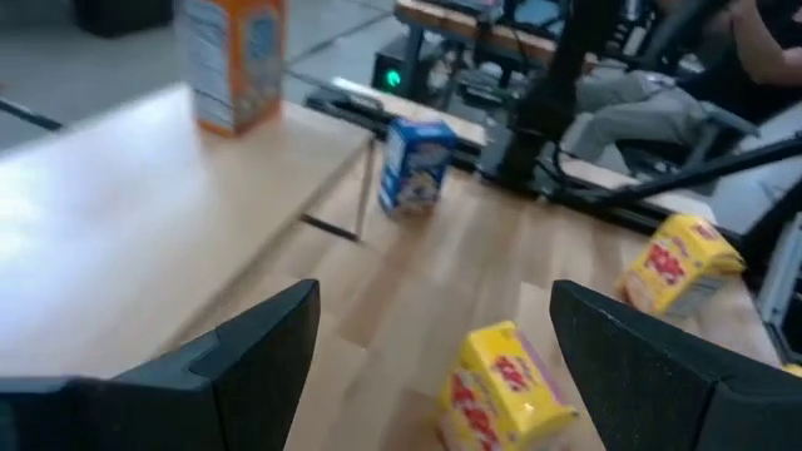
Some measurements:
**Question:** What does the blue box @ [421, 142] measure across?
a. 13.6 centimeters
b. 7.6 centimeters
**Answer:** b. 7.6 centimeters

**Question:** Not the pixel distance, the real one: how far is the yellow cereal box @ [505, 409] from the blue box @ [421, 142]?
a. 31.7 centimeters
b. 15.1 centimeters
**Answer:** a. 31.7 centimeters

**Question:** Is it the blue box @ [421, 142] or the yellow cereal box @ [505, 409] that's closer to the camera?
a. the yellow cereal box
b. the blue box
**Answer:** a. the yellow cereal box

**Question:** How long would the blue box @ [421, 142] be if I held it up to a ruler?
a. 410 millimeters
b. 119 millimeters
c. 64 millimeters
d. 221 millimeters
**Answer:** b. 119 millimeters

